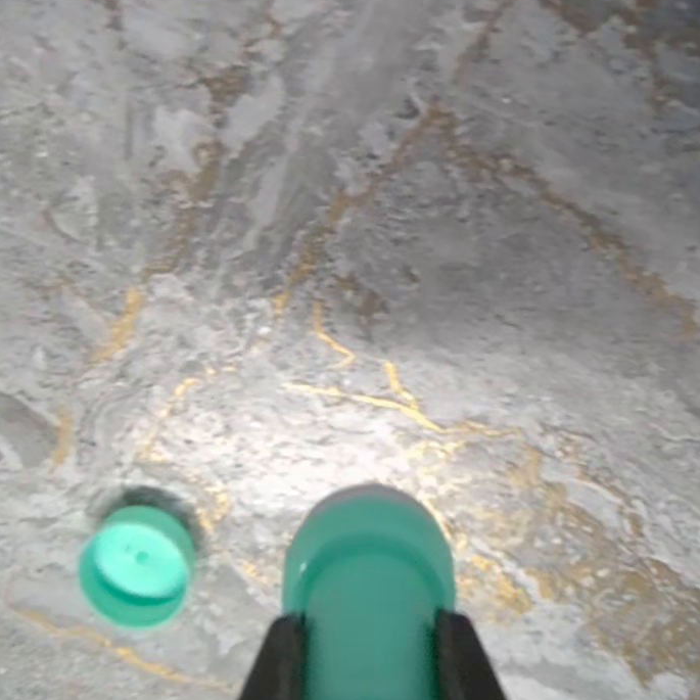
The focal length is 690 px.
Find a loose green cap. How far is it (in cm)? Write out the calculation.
Location: (133, 567)
Opposite edges: (115, 624), (158, 508)
Size in the image = sqrt((158 - 115)**2 + (624 - 508)**2) = 124 px
Actual size ~ 2.9 cm
Depth = focal length * actual size / size in the image = 690 * 2.9 / 124 = 16.1 cm
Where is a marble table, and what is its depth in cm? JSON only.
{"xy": [383, 92], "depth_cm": 14.5}
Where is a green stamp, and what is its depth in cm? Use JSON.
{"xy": [368, 685], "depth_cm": 7.9}
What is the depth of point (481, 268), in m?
0.151
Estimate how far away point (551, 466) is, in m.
0.160
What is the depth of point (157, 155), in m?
0.148
